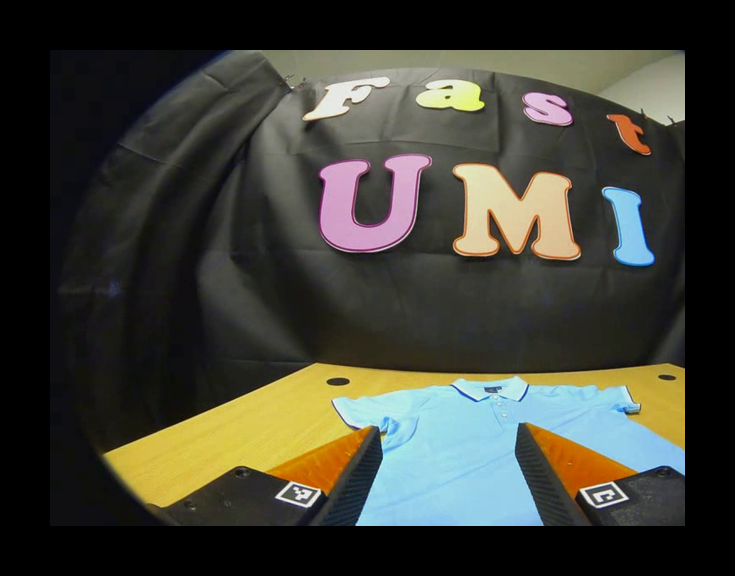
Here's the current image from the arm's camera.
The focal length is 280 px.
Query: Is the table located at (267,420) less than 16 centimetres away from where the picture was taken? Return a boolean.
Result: False
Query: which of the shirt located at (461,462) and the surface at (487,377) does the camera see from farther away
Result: The surface at (487,377).
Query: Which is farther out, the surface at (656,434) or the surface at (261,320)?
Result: The surface at (261,320).
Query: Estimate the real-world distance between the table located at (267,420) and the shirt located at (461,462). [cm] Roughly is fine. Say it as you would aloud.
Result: Thirty-one centimetres.
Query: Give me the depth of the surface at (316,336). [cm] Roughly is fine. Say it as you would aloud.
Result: Seventy-three centimetres.
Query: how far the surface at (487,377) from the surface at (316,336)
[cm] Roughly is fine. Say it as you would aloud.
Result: Forty-seven centimetres.
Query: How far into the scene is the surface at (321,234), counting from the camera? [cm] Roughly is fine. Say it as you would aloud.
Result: Seventy-four centimetres.
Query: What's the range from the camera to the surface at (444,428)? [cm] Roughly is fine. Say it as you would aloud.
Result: Thirty-four centimetres.
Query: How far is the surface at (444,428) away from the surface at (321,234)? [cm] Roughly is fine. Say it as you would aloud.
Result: Sixty-two centimetres.
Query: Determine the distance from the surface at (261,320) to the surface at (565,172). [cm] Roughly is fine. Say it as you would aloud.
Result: One hundred one centimetres.
